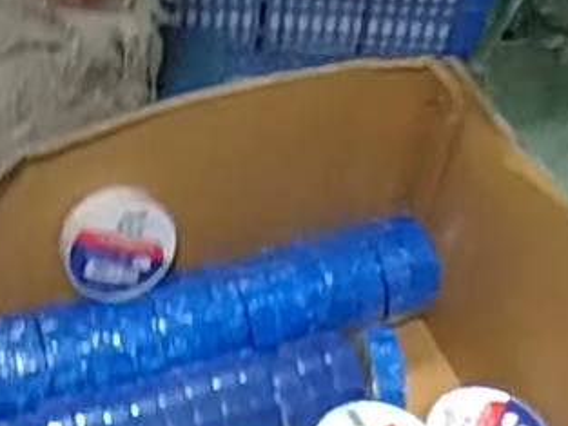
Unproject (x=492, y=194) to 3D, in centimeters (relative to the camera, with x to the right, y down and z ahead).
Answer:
(11.4, -1.0, 67.5)

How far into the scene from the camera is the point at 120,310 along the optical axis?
69.2 centimetres

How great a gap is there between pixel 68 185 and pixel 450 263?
0.236 m

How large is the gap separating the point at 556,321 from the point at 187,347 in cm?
20.6

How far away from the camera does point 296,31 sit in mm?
1531

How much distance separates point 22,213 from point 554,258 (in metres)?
0.290

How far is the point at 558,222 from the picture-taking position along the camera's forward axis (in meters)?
0.632

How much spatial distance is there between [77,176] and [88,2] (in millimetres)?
386

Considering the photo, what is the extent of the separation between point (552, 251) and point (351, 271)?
13.3 cm

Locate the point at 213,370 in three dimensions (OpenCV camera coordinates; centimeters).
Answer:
(-4.2, 9.3, 69.0)

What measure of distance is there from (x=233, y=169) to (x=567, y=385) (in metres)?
0.224

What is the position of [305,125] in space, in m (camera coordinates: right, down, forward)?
(0.012, -0.052, 0.707)

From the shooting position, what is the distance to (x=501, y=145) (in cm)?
66.3

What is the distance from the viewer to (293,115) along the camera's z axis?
699 mm

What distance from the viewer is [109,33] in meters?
1.002

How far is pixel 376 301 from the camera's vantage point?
0.731m

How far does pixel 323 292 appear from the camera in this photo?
2.364 feet

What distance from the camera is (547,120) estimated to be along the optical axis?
4.809ft
